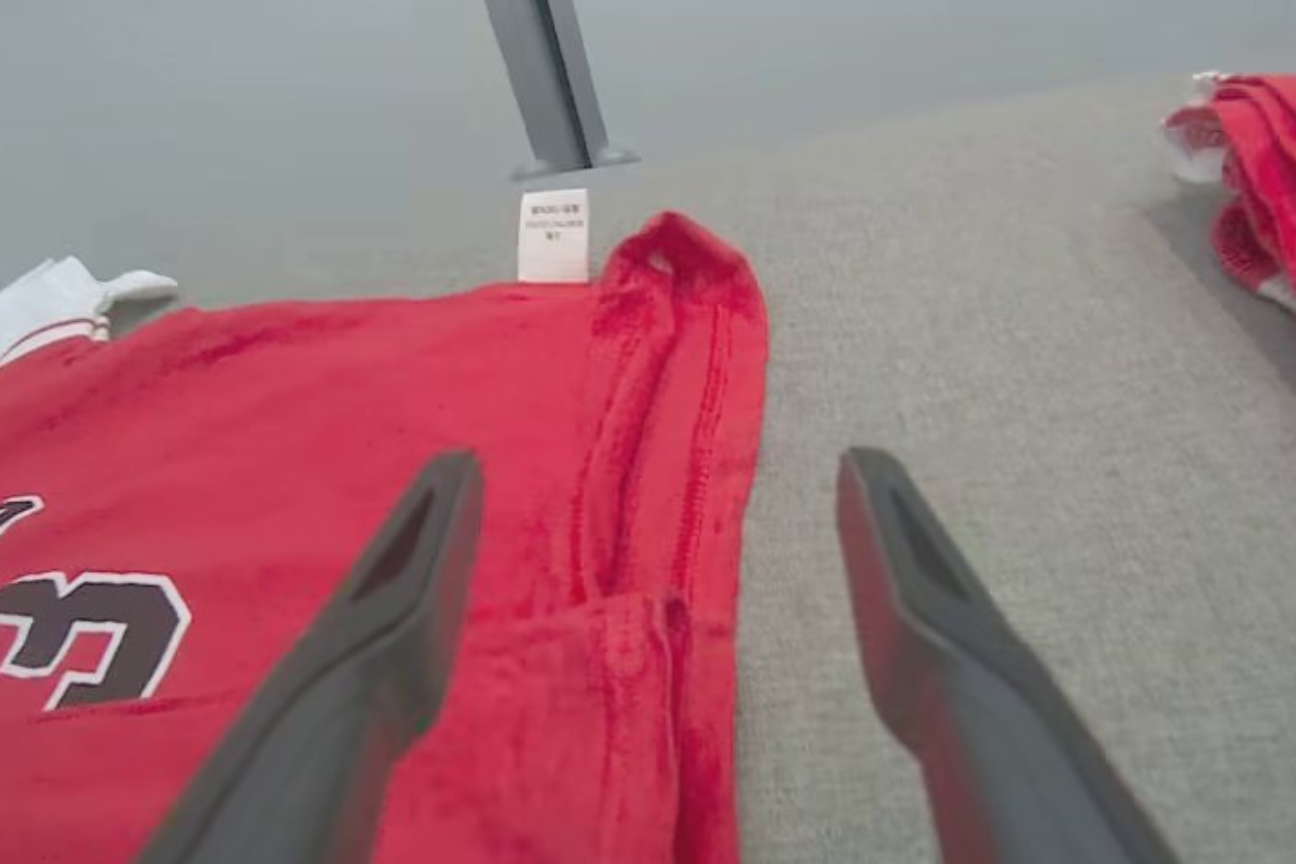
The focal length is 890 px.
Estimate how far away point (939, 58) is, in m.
0.674
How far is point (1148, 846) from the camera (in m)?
0.060
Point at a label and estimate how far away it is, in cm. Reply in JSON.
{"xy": [557, 212], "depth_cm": 30.3}
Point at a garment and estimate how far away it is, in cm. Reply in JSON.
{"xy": [40, 538], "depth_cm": 25.8}
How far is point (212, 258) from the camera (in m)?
0.429
